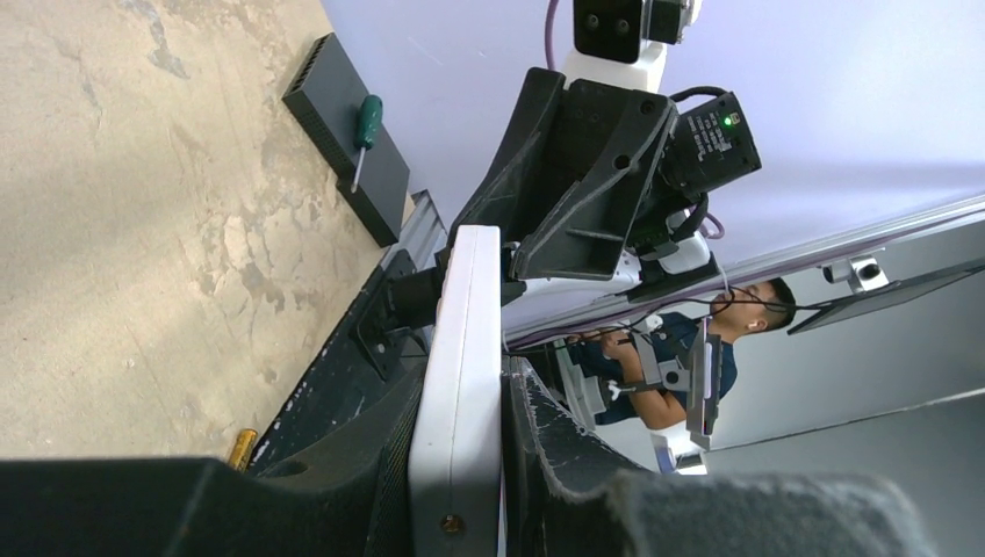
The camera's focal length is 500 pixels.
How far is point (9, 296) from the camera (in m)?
0.225
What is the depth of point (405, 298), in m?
0.546
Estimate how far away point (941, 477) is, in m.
2.585
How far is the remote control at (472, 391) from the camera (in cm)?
11.5
